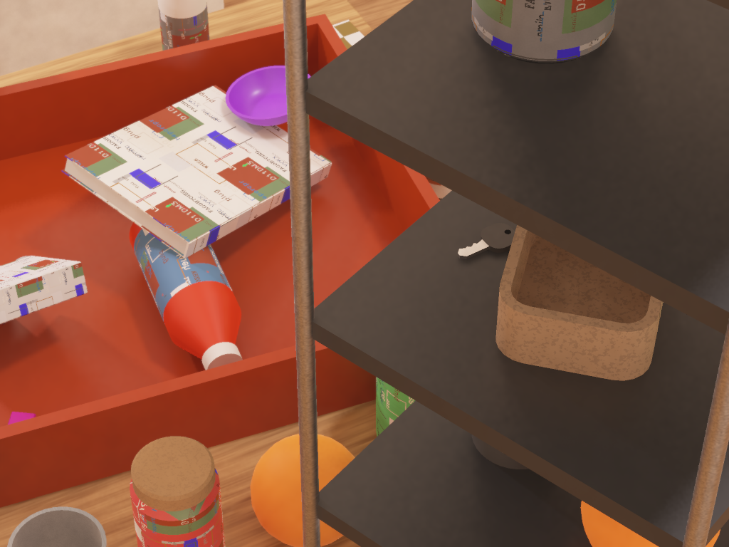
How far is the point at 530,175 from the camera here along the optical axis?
2.819 feet

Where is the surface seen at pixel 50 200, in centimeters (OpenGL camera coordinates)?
(-27.9, 6.5, -160.0)

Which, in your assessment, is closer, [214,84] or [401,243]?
[401,243]

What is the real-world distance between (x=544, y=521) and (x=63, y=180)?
2.186 feet

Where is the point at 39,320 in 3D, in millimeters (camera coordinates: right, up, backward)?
(-269, -39, -1494)

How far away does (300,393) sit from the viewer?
1.062 meters

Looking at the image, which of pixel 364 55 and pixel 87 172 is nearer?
pixel 364 55

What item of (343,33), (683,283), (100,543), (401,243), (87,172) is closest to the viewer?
(683,283)

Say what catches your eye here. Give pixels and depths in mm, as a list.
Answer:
- book [191, 171]: 1524 mm
- bottle [191, 298]: 1429 mm

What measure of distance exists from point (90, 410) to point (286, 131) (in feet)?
1.414

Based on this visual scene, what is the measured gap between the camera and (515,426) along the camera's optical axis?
0.965 meters

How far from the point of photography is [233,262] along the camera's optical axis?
154.4cm

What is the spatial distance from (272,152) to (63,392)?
0.293m

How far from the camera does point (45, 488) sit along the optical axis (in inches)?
53.70

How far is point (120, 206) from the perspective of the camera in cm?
147.9

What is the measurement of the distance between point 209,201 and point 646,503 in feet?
2.152

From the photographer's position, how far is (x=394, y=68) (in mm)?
918

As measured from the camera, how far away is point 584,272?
41.13 inches
